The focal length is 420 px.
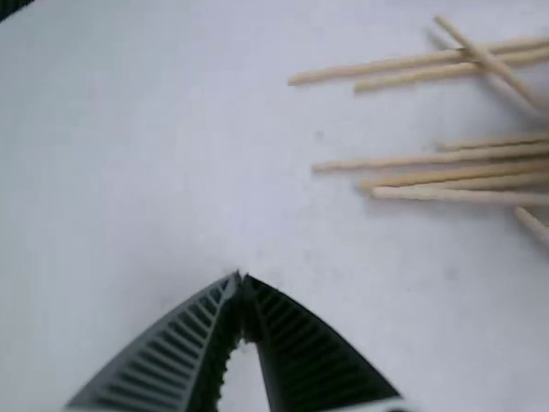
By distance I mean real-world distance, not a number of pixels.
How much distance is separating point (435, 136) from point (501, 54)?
48mm

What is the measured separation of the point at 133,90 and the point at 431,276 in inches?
7.95

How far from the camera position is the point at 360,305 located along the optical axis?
0.20m

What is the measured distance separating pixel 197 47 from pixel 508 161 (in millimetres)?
178

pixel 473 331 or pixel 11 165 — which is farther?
pixel 11 165

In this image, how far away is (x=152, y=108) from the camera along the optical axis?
25.6 centimetres

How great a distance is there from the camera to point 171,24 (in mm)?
262

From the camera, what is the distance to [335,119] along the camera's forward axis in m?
0.22

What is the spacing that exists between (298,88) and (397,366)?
0.472ft

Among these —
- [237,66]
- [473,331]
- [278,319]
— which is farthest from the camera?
[237,66]

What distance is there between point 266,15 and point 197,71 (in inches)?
2.00

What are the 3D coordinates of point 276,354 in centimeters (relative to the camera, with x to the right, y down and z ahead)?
(0.0, 3.4, 9.9)

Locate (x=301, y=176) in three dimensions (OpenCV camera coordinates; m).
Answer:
(0.014, -0.015, 0.218)

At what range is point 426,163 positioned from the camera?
200 millimetres

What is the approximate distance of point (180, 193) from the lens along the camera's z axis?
239 millimetres

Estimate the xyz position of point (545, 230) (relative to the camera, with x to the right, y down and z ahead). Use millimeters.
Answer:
(112, 10, 181)

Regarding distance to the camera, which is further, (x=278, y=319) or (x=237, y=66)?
(x=237, y=66)

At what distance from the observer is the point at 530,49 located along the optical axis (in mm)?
198

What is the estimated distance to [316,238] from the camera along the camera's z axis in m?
0.21

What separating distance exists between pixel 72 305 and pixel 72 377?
4.0cm

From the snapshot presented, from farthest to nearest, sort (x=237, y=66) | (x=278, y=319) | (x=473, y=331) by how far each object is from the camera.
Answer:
(x=237, y=66) → (x=473, y=331) → (x=278, y=319)

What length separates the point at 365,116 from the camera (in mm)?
213
